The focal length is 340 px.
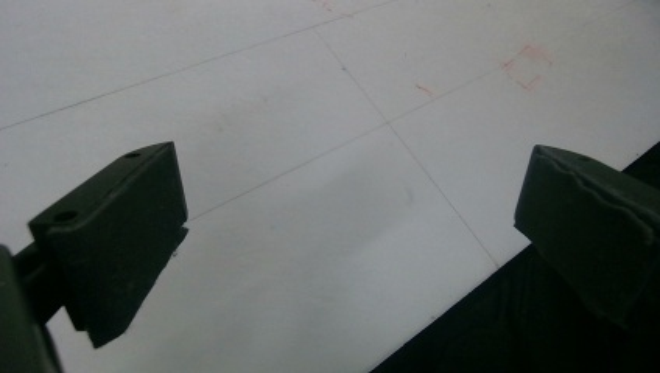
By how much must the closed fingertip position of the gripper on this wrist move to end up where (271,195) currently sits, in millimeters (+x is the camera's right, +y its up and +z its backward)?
(-37, -9, -77)

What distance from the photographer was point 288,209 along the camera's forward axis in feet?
0.602

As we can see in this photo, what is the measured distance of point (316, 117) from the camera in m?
0.210

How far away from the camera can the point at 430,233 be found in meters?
0.191

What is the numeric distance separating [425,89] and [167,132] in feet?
0.553

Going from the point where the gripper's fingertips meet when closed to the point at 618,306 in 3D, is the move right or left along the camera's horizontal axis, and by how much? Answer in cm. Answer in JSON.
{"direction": "right", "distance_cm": 4.8}

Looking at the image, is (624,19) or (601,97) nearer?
(601,97)

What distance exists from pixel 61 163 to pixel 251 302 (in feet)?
0.401

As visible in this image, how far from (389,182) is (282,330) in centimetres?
10.0

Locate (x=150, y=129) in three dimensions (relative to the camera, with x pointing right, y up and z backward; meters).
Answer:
(-0.101, 0.032, -0.189)

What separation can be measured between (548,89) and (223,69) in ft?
0.777

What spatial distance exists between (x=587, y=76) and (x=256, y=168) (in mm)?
269

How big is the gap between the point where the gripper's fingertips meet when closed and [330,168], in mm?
90

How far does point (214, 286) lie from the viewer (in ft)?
0.530

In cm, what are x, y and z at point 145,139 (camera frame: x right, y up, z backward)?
(-10.2, 2.7, -18.6)

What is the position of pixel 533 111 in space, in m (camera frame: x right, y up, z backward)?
(0.146, 0.055, -0.242)

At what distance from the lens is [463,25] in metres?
0.268

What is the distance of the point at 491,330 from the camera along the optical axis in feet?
0.568

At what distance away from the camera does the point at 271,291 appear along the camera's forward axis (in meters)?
0.165

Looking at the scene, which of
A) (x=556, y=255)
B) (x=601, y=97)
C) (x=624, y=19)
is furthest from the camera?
(x=624, y=19)

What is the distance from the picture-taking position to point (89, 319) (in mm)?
60

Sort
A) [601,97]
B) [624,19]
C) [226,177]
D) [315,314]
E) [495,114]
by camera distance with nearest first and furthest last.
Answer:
[315,314]
[226,177]
[495,114]
[601,97]
[624,19]

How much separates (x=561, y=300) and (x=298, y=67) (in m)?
0.209

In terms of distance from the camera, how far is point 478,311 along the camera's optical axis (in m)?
0.176

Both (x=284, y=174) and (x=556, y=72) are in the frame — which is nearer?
(x=284, y=174)

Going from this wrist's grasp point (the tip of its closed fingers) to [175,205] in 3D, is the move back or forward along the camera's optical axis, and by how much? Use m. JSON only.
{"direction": "back", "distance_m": 0.025}
